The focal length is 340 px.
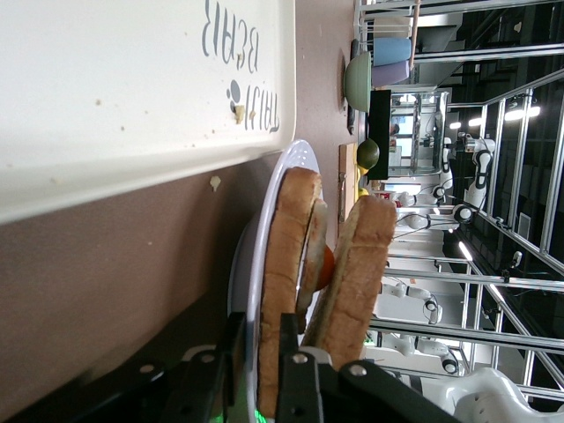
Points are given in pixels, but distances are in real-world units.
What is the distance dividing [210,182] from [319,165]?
34.7 centimetres

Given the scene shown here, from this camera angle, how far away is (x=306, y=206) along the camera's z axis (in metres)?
0.19

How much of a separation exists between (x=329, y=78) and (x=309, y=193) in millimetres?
445

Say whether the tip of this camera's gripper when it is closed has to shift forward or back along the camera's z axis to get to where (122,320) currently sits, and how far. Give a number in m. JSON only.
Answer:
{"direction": "back", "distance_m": 0.042}

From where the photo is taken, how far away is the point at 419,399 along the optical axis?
0.320 feet

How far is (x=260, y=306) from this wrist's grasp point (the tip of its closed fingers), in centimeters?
2.0

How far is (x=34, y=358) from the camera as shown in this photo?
91 mm

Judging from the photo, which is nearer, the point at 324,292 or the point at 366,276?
the point at 366,276

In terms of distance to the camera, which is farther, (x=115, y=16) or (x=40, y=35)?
(x=115, y=16)

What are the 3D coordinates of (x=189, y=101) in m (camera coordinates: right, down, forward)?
(-0.044, -0.053, 0.158)

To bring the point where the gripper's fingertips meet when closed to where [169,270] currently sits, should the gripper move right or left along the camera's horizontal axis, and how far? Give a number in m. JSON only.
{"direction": "left", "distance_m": 0.040}

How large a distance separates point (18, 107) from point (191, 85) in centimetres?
8.6

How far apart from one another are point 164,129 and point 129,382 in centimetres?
9.4

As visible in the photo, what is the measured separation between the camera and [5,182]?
3.15 inches

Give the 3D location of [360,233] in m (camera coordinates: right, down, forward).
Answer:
(0.041, 0.010, 0.183)

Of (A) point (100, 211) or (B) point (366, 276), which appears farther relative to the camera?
(B) point (366, 276)

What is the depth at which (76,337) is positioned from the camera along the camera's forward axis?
0.10 m

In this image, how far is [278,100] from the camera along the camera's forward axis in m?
0.29

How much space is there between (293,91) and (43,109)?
9.27 inches

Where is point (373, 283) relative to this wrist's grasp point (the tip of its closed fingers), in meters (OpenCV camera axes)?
(0.056, -0.027, 0.011)

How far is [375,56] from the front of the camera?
1028 millimetres

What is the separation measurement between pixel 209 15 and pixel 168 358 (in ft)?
0.55

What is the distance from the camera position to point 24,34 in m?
0.08

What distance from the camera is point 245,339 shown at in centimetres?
15.5

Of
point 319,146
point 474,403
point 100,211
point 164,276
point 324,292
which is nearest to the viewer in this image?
point 100,211

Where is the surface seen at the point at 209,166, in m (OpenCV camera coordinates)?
(-0.038, -0.024, 0.171)

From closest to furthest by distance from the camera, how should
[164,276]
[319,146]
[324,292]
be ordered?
[164,276] < [324,292] < [319,146]
